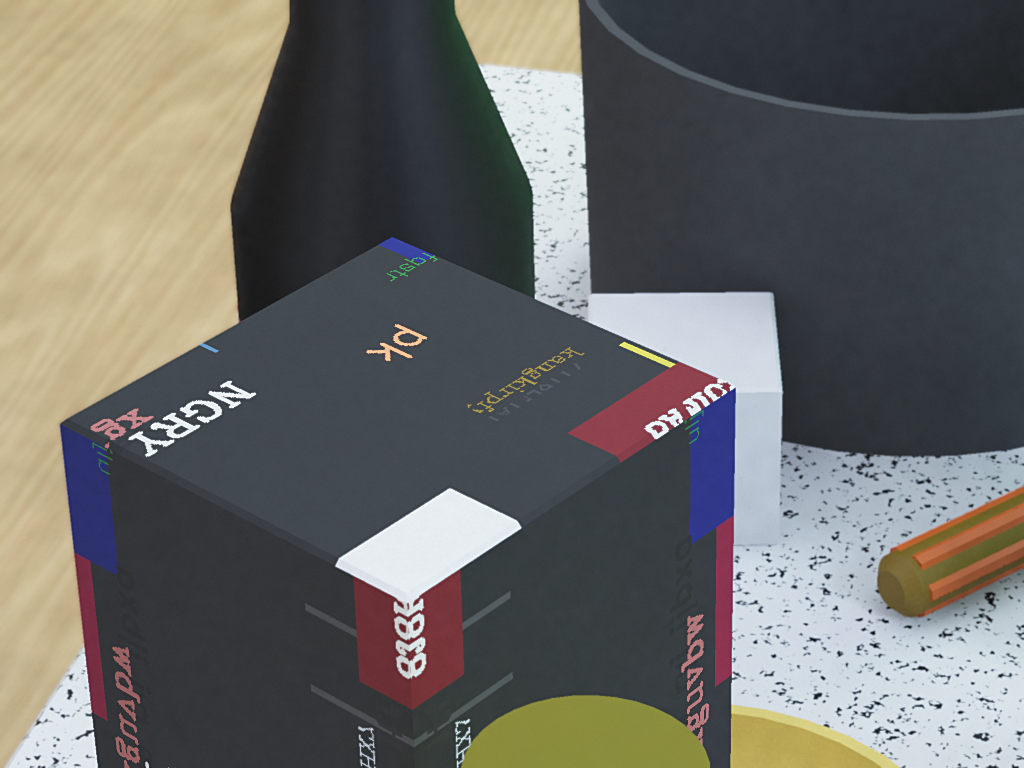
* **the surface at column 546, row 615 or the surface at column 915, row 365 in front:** the surface at column 546, row 615
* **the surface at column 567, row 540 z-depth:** 46.2 centimeters
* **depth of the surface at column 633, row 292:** 86.1 centimeters
